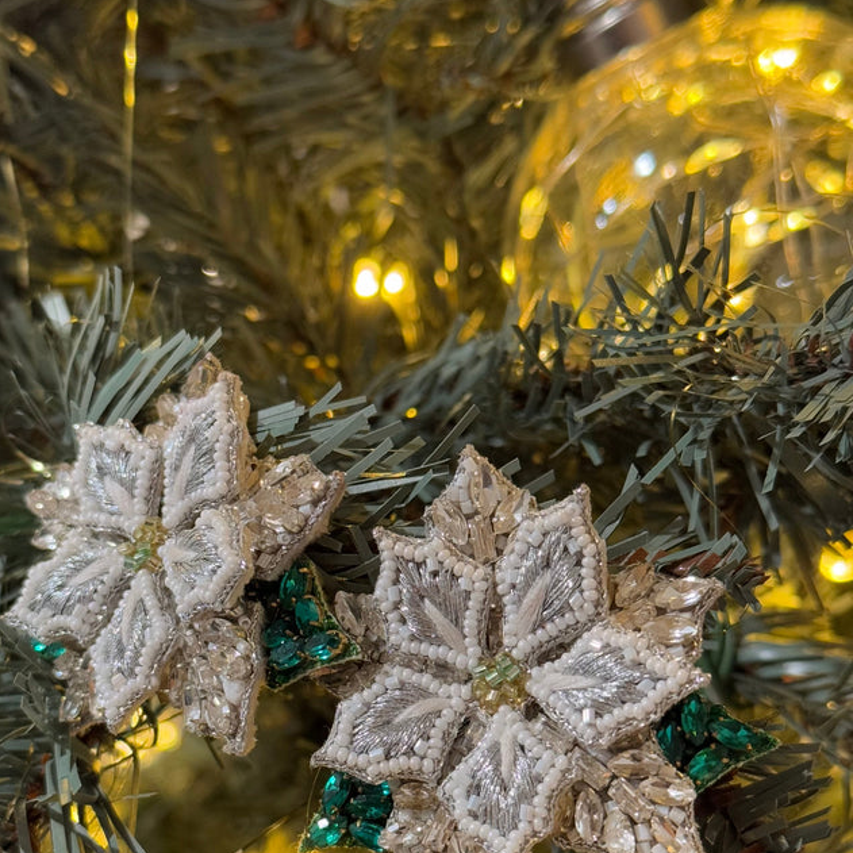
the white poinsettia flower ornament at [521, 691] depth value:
22.9 cm
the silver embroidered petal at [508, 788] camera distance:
22.2 cm
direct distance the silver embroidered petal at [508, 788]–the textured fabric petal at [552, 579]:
2.8 cm
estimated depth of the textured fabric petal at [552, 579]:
22.5 cm
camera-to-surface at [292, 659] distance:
23.4 cm
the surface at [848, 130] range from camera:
25.3 cm
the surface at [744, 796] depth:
23.1 cm
